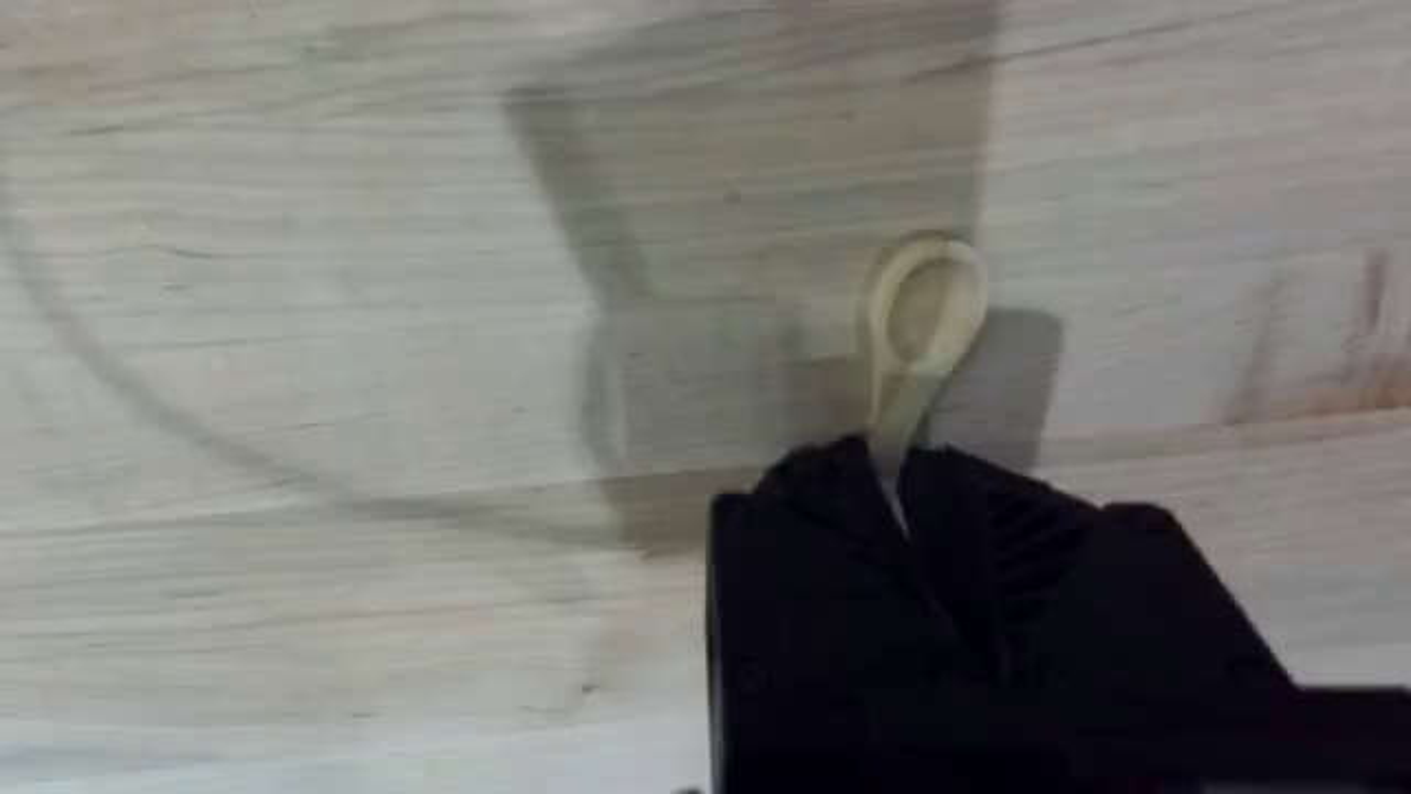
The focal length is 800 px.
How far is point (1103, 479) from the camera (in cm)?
21.0
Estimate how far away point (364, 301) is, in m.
0.169
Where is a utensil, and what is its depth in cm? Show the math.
Pixel: (920, 331)
Edge pixels: (864, 424), (958, 236)
Apparent span = sqrt((958 - 864)^2 + (424 - 236)^2) = 210 px
Actual span: about 5.1 cm
Depth = focal length * actual span / apparent span = 800 * 5.1 / 210 = 19.4 cm
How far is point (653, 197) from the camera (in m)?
0.163
